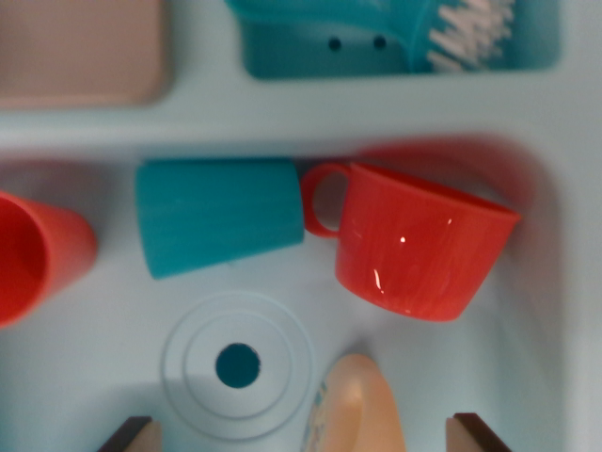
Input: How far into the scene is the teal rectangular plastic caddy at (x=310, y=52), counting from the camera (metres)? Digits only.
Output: 0.200
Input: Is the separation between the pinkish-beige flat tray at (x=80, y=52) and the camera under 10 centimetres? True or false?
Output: false
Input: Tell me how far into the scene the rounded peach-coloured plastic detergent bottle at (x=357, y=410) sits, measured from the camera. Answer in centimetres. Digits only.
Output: 18.0
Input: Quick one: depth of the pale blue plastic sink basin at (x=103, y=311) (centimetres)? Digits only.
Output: 22.3
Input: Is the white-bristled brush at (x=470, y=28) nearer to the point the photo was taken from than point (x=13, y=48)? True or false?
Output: false
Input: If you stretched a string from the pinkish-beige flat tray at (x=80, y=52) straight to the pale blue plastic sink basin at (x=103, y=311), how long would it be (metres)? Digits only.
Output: 0.112
